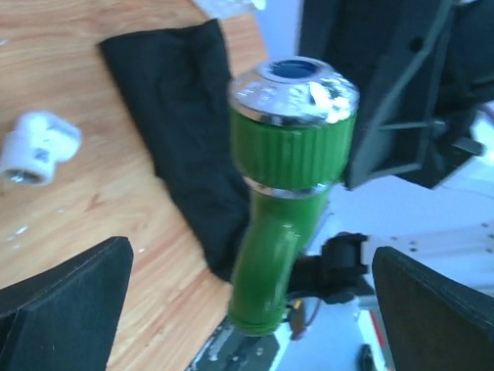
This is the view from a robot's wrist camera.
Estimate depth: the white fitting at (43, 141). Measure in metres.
Roughly 0.310 m
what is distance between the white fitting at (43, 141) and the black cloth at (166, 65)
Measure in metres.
Roughly 0.224 m
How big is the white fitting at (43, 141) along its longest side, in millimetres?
Roughly 58 mm
